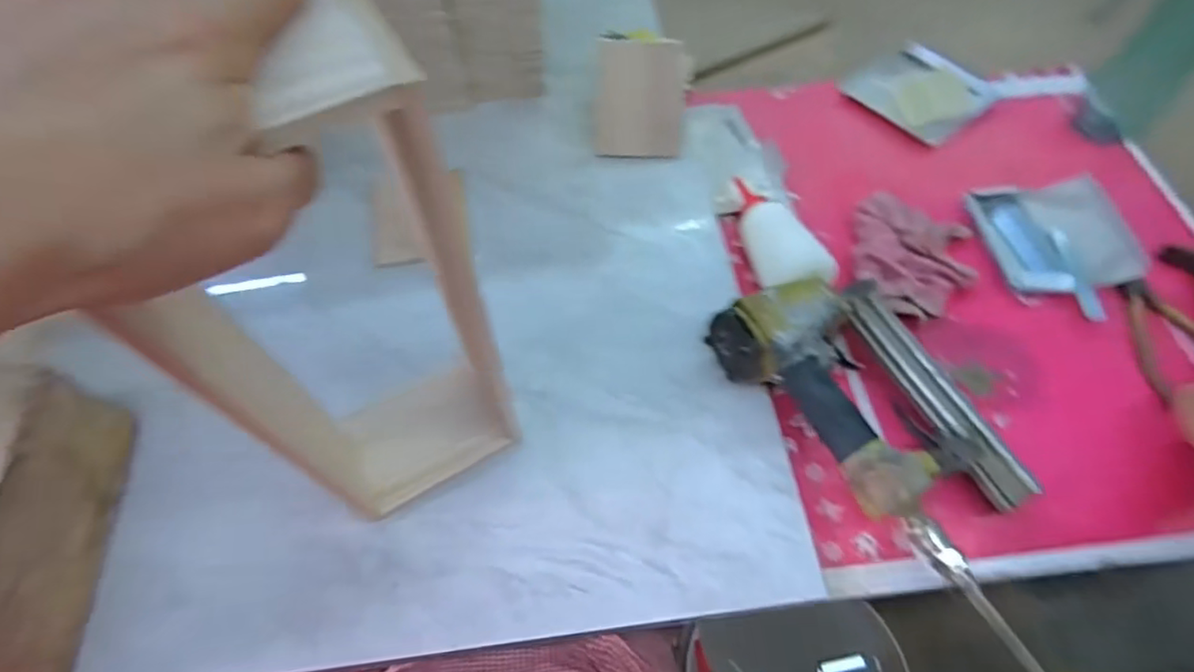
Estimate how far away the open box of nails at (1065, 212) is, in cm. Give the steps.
Endpoints: (964, 198), (1147, 274)
Physical span ≈ 19.5 cm
Span in the image = √((1147 - 964)² + (274 - 198)²) = 198 px
Focal length ≈ 610 px
Depth = focal length × physical span / span in the image = 610 × 19.5 / 198 = 60.1 cm
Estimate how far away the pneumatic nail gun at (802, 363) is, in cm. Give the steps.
Endpoints: (810, 279), (1002, 510)
Physical span ≈ 23.5 cm
Span in the image = √((1002 - 810)² + (510 - 279)²) = 300 px
Depth = focal length × physical span / span in the image = 610 × 23.5 / 300 = 47.8 cm
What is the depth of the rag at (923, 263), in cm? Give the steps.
Endpoints: (896, 197), (897, 314)
Physical span ≈ 11.3 cm
Span in the image = √((897 - 896)² + (314 - 197)²) = 117 px
Depth = focal length × physical span / span in the image = 610 × 11.3 / 117 = 58.9 cm
